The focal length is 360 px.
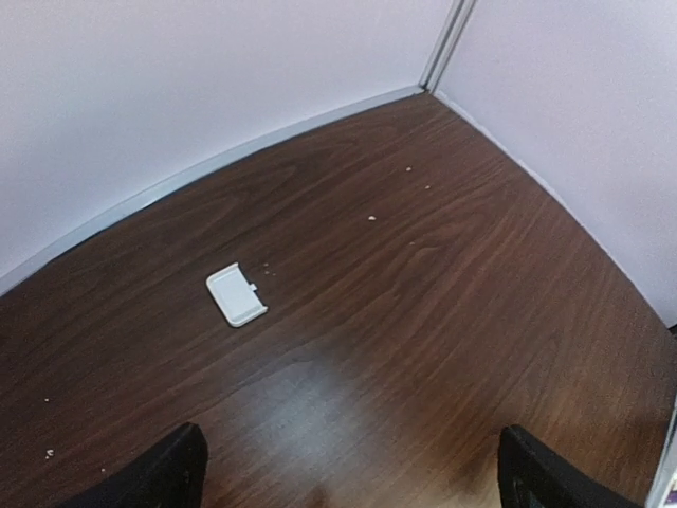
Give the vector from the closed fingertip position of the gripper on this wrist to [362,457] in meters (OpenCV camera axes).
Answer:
(0.011, 0.111, 0.179)

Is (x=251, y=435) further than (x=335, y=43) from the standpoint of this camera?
No

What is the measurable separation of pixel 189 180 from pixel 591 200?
0.642m

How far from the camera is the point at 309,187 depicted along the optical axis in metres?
0.410

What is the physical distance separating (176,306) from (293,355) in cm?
11.8

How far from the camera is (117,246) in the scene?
317 millimetres

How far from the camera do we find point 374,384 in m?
0.309

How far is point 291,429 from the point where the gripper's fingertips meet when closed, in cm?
20.4

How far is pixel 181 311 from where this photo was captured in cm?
30.1

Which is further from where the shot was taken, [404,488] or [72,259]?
[72,259]

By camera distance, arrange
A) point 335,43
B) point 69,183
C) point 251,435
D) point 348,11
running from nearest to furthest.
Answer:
1. point 251,435
2. point 69,183
3. point 348,11
4. point 335,43

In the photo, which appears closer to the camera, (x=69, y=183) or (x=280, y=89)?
(x=69, y=183)

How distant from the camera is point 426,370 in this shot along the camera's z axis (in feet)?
1.071

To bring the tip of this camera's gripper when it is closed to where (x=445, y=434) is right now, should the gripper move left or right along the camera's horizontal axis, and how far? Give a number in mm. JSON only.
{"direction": "right", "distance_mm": 90}

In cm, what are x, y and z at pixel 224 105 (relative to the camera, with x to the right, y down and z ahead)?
(-14.5, -18.8, 37.4)

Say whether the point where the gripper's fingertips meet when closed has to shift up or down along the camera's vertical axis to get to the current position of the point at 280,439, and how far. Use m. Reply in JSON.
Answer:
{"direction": "down", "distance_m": 0.091}

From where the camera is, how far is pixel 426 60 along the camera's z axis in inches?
23.39

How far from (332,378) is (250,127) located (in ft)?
1.078

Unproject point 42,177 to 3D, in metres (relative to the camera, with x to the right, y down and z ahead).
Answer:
(-0.297, -0.085, 0.252)

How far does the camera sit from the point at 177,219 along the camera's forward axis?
1.143 feet

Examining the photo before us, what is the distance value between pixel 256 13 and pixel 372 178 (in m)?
0.245

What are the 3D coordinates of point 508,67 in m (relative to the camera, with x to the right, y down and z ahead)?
(0.286, -0.352, 0.524)

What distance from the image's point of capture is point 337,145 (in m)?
0.461

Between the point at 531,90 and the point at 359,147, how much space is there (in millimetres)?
343

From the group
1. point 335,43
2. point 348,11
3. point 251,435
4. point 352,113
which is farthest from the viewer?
point 352,113

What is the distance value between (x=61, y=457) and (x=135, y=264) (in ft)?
0.655

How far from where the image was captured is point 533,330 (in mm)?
380
